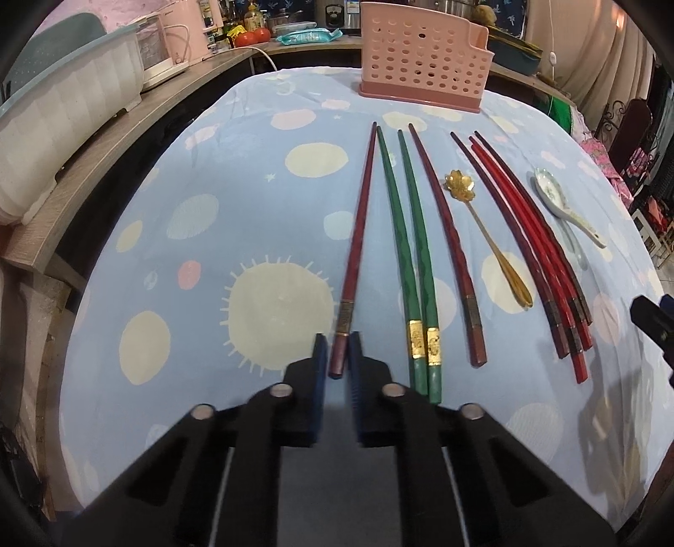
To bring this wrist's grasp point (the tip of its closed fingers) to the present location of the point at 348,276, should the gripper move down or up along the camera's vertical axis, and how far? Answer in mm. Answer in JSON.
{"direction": "up", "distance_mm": 33}

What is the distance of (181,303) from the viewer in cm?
13.8

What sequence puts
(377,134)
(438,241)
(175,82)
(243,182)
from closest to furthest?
(438,241) → (243,182) → (377,134) → (175,82)

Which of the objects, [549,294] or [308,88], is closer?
[549,294]

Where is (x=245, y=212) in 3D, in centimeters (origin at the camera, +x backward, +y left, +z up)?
(-17.5, 6.6, 4.3)

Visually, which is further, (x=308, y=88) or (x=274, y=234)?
(x=308, y=88)

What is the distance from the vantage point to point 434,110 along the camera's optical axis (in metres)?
0.274

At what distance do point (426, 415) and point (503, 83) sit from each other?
1051mm

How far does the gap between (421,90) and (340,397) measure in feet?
1.211

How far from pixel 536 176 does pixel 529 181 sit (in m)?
0.012

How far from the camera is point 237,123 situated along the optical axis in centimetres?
24.9

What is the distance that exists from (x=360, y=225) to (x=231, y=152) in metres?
0.156

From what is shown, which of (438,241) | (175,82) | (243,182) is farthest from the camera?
(175,82)

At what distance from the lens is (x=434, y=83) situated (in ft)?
0.870

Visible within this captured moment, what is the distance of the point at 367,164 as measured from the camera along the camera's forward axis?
0.199m

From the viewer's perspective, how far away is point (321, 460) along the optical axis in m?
0.097

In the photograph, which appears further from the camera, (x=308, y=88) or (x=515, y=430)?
(x=308, y=88)

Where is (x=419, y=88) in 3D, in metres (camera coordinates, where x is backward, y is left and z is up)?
(-0.274, -0.112, 0.253)

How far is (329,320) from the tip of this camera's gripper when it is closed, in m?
0.011

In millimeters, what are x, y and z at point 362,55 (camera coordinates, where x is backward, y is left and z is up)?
(-253, -33, 289)

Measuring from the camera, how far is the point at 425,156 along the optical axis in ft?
0.670

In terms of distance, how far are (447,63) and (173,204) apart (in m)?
0.364

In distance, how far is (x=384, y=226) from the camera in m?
0.165

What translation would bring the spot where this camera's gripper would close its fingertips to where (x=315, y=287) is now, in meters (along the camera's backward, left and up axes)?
(-0.013, 0.012, 0.027)

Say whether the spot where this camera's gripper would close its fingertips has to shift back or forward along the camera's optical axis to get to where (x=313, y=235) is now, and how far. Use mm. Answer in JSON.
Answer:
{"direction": "forward", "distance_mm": 32}

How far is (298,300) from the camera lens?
0.140 metres

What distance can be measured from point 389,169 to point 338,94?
0.193 metres
